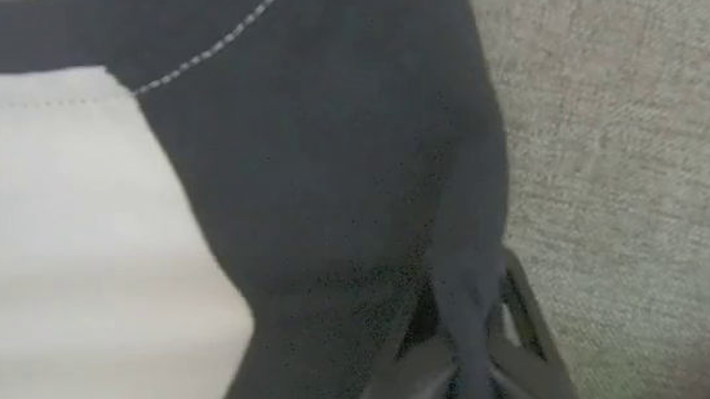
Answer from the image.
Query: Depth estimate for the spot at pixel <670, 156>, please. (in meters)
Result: 0.10 m
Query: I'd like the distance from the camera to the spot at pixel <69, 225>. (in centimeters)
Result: 11 cm
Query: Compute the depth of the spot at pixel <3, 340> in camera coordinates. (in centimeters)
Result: 11 cm
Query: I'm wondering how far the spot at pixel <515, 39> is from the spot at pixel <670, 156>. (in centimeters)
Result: 3 cm
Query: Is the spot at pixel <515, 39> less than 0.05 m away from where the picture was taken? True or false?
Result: false
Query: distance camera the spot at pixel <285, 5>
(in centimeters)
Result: 11 cm
